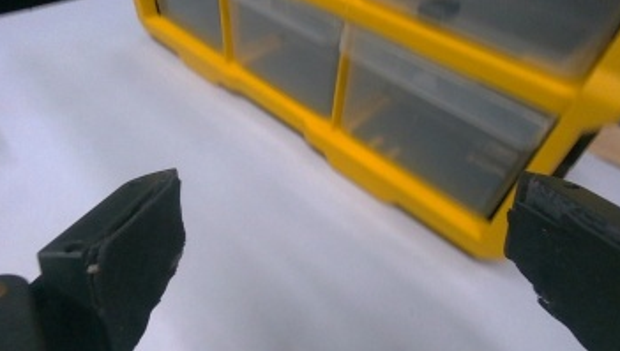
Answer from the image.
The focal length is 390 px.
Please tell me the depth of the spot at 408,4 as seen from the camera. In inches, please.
Roughly 8 inches from the viewpoint.
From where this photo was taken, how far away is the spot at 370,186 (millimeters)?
I'd say 264 millimeters.
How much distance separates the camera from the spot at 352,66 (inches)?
It's about 9 inches away.
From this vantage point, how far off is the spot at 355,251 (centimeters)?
Approximately 24 centimeters.
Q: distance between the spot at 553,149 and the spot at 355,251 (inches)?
About 5 inches, straight-line.
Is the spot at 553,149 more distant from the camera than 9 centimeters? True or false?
true
